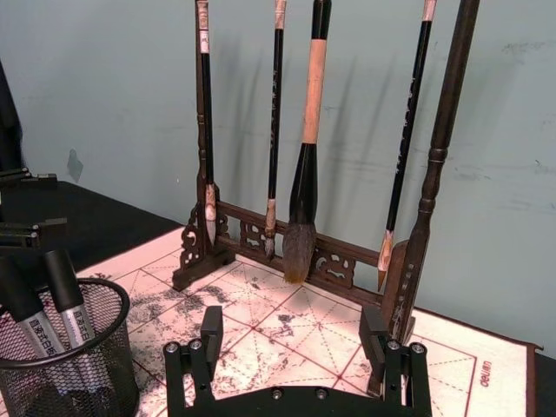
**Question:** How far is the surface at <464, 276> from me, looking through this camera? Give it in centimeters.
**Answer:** It's roughly 37.3 cm from the lens.

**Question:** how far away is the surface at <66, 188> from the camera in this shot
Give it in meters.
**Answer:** 0.760 m, roughly.

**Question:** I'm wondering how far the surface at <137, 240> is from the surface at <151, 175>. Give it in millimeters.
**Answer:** The distance is about 148 mm.

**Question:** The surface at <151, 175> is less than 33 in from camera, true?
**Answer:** Yep.

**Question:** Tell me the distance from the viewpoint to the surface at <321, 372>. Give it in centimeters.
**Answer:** The surface at <321, 372> sits about 31.4 cm away.

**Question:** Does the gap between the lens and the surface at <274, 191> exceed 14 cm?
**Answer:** Yep.

